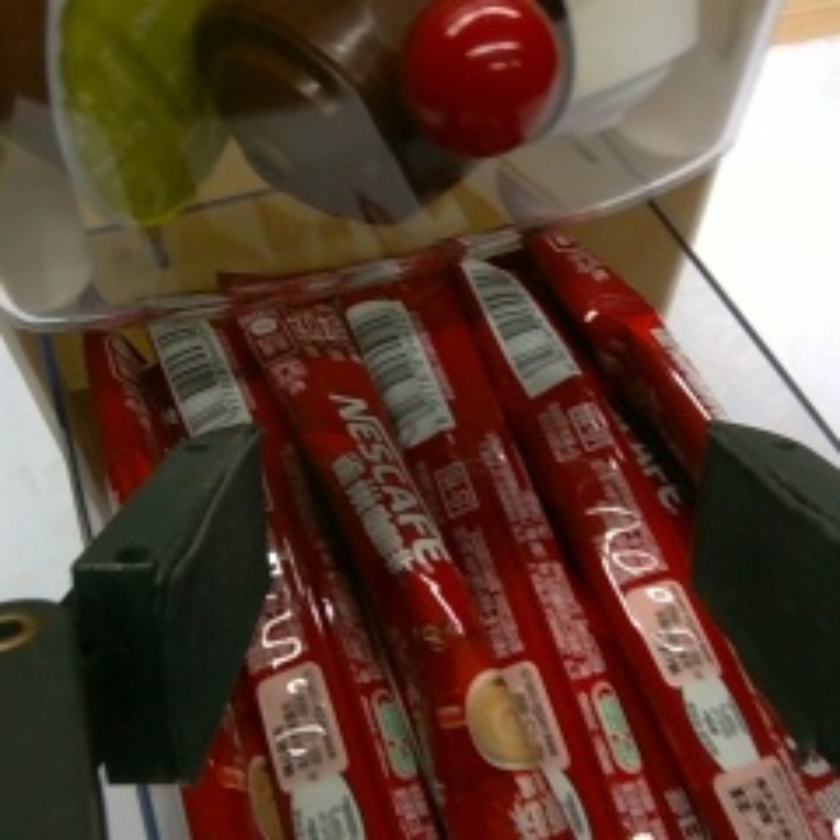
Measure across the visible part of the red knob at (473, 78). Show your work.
Physical span ≈ 1.8 cm
Edges: (400, 78), (565, 78)
Span in the image = 565 − 400 = 165 px
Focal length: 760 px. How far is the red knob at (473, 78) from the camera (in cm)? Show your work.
Depth = focal length × physical span / span in the image = 760 × 1.8 / 165 = 8.3 cm
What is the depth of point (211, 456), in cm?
8.8
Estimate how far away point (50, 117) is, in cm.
8.8
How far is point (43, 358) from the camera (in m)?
0.12
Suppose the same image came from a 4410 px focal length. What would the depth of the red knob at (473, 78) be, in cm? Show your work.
Depth = focal length × physical span / span in the image = 4410 × 1.8 / 165 = 48.1 cm
